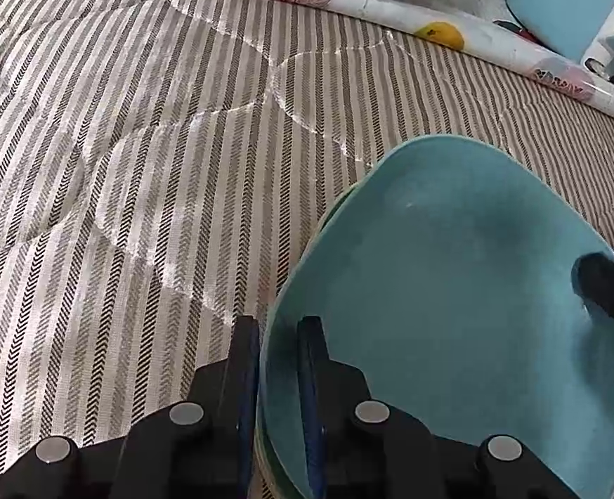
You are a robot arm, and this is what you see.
- How much distance lies between the spot at x=610, y=55 and the striped bed quilt near x=15, y=168, point to point (mm)? Digits only.
= 456
- What's the extra depth of the spot at x=423, y=43 beyond the striped bed quilt near x=15, y=168 (mm)? Digits only.
= 118
- What is the range offset of the spot at x=610, y=55 behind the green plate near x=282, y=484 (mm)? Digits only.
= 188
- How far back from the lens is the spot at x=321, y=0 (mm)? Digits only.
= 241
- Please report the distance between the lens and the spot at x=340, y=455. I need it in mm. Digits only.
= 73
- State how much farther from the camera the spot at x=161, y=306 is than the spot at x=345, y=436. I need it in mm. Digits only.
= 73
- How much distance separates the camera from the spot at x=565, y=393 (mm)? Digits only.
= 145
